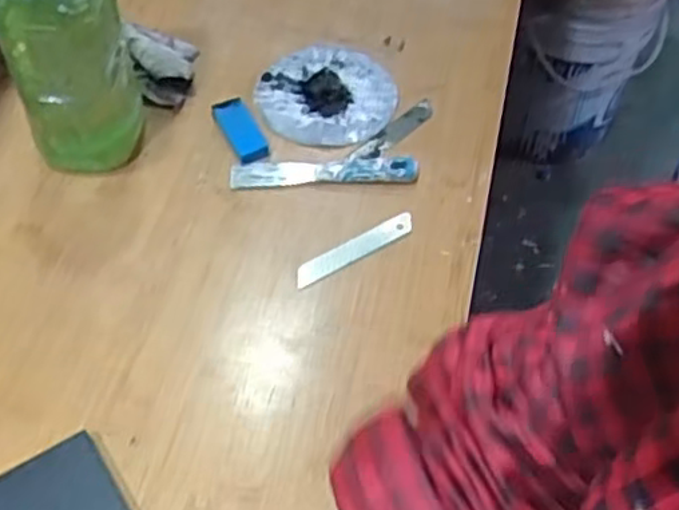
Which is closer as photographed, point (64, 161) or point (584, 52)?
point (64, 161)

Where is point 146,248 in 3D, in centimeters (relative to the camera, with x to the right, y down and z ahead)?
(-13.7, -0.5, 59.8)

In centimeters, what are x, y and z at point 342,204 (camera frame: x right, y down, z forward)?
(0.3, -3.8, 62.6)

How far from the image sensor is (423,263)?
59.1 centimetres

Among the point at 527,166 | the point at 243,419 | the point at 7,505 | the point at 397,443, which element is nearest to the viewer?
the point at 397,443

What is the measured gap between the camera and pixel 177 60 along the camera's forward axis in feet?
2.288

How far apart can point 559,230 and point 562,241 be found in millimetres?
21

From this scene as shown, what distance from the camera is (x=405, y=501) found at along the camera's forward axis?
35.1cm

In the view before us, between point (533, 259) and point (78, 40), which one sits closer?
point (78, 40)

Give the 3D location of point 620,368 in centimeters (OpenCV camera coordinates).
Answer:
(9.7, 3.9, 28.9)

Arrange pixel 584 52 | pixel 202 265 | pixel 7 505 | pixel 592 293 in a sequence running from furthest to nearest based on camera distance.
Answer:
pixel 584 52 > pixel 202 265 > pixel 7 505 > pixel 592 293

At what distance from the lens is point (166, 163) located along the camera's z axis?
0.642 m

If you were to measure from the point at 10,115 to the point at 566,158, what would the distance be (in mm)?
1275

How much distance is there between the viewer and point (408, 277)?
58.5cm

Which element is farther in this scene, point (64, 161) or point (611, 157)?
point (611, 157)

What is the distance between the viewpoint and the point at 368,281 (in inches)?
22.99

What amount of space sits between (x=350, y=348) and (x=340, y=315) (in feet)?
0.084

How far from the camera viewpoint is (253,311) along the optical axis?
22.42 inches

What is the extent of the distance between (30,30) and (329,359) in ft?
0.927

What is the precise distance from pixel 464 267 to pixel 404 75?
0.203 metres

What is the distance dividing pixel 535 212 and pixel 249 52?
996 mm

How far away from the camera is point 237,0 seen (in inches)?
30.07

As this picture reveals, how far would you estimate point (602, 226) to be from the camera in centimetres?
32.3
